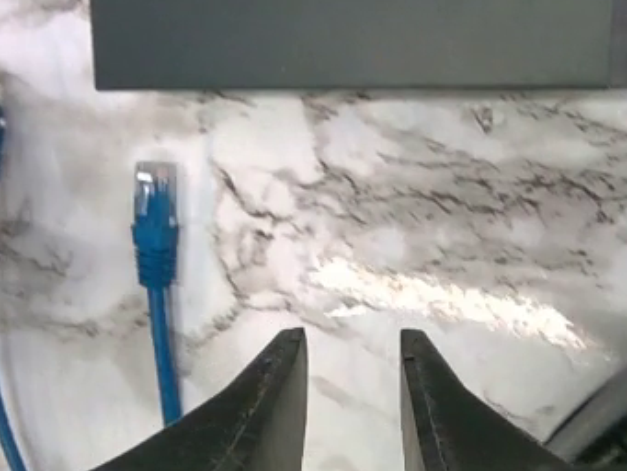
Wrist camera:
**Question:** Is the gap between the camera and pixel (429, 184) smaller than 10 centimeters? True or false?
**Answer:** False

